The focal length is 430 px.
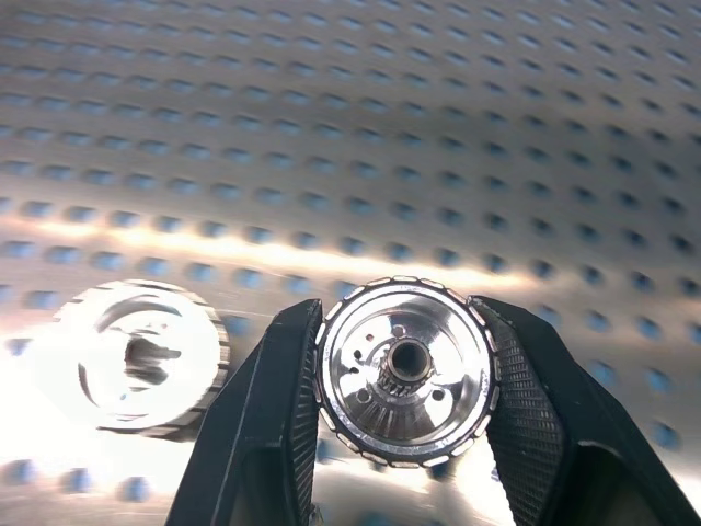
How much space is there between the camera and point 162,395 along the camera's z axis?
0.12 meters

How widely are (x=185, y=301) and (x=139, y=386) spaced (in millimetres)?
28

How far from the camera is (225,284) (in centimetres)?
15.9

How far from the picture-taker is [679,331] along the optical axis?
0.523 feet

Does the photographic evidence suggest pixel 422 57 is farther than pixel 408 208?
Yes

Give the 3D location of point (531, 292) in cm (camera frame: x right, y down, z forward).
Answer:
(7.3, 1.1, 16.3)

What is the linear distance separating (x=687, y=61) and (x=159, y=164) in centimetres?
27.8

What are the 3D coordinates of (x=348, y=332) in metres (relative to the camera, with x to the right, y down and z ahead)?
(0.002, 0.015, 0.090)

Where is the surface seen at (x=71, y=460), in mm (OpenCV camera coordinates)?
(-79, 59, 127)

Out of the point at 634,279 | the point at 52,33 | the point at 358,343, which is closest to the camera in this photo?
the point at 358,343

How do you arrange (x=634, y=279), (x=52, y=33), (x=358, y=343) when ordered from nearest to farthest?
(x=358, y=343), (x=634, y=279), (x=52, y=33)

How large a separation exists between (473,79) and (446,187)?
0.07 metres

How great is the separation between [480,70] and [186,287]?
0.18 m

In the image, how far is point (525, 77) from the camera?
0.22 metres

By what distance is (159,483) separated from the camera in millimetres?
125

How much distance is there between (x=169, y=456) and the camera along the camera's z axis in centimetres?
12.7

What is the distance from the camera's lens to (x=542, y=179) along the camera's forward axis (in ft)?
0.61

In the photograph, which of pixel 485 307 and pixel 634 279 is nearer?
pixel 485 307

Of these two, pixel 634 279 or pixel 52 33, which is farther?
pixel 52 33

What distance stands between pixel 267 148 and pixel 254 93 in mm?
34

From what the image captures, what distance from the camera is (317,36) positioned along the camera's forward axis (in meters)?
0.22

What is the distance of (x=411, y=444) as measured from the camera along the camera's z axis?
0.272 feet

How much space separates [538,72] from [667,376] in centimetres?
15.4
